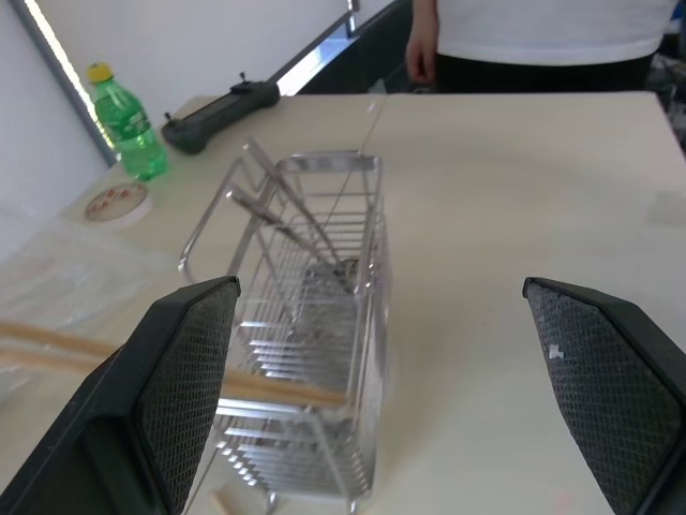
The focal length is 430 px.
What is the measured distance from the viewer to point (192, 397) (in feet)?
0.24

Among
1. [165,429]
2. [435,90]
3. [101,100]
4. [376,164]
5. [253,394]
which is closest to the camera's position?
[165,429]

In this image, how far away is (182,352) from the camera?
0.235ft

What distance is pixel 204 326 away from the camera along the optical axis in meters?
0.08

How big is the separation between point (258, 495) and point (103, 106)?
0.52 meters

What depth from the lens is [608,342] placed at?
0.07 m

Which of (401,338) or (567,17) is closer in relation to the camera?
(401,338)

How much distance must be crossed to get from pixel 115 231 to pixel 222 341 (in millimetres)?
513

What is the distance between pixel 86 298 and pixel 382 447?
0.34 m

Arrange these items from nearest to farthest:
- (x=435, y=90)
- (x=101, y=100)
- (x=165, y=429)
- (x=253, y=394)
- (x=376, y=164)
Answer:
(x=165, y=429) < (x=253, y=394) < (x=376, y=164) < (x=101, y=100) < (x=435, y=90)

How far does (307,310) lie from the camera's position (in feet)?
1.20

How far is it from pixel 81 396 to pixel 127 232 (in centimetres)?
52.4

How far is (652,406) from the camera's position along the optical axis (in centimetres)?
6.2

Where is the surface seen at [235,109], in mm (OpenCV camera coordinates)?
(-176, -249, 691)

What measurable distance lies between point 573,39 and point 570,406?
0.77 m

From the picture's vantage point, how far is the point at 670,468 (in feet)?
0.20

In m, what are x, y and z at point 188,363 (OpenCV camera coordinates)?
(-0.027, 0.018, 0.073)

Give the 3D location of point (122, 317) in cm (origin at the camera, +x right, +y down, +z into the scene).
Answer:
(-21.7, 5.5, 41.5)

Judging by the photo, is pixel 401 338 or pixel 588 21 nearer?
pixel 401 338

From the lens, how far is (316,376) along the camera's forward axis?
1.104ft

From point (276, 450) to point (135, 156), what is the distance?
0.51m

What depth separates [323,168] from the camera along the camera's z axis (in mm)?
321
